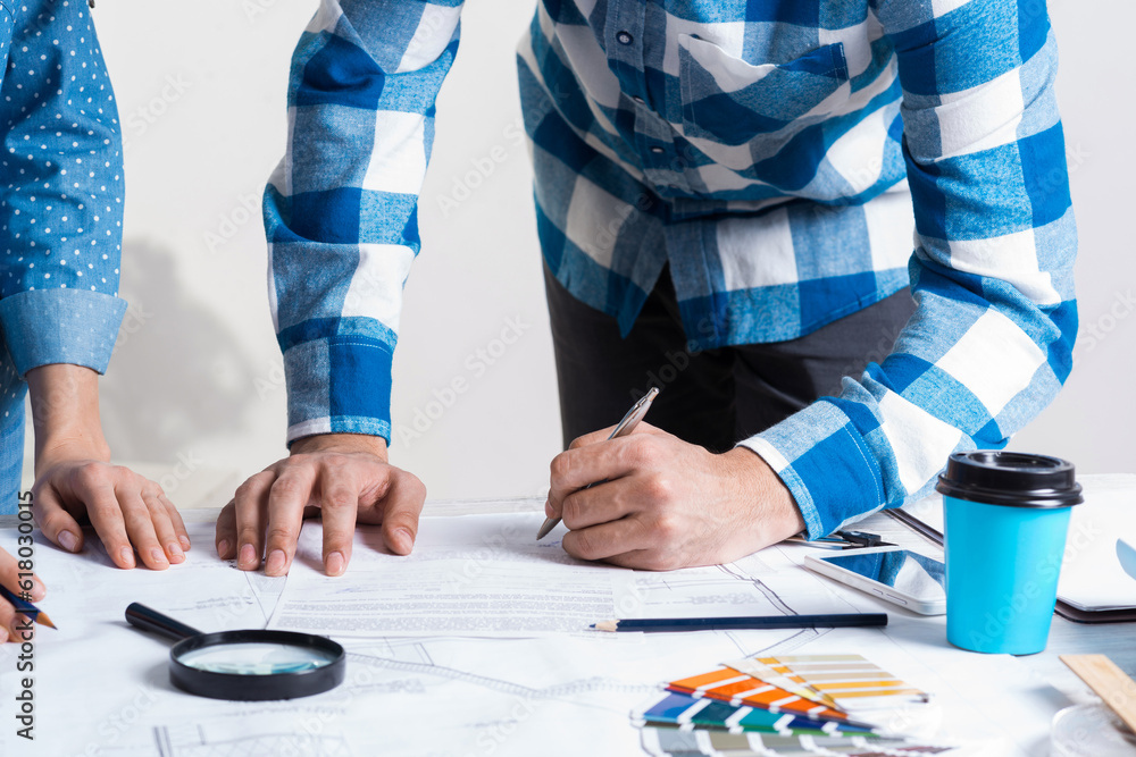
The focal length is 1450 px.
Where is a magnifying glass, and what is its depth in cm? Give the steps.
Position in the image: (244, 661)
Edges: (126, 620), (344, 674)
Apparent size = sqrt((344 - 126)^2 + (674 - 620)^2) = 225 px
True size: about 12.0 cm
Depth = focal length * true size / apparent size = 1450 * 12.0 / 225 = 77.3 cm
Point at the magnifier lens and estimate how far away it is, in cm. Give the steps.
Position in the image: (256, 658)
Edges: (178, 658), (334, 658)
Apparent size = 334 - 178 = 156 px
True size: about 8.4 cm
Depth = focal length * true size / apparent size = 1450 * 8.4 / 156 = 78.1 cm
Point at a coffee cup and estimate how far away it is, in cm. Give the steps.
Position in the image: (1003, 546)
Edges: (994, 650), (1012, 453)
Apparent size = sqrt((1012 - 994)^2 + (650 - 453)^2) = 198 px
True size: about 11.0 cm
Depth = focal length * true size / apparent size = 1450 * 11.0 / 198 = 80.6 cm
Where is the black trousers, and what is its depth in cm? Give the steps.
Position in the image: (704, 377)
Edges: (558, 373), (882, 360)
Apparent size = sqrt((882 - 558)^2 + (373 - 360)^2) = 324 px
True size: about 32.8 cm
Depth = focal length * true size / apparent size = 1450 * 32.8 / 324 = 146.8 cm
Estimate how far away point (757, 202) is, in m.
1.311
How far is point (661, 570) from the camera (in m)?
0.981
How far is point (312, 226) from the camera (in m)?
1.217
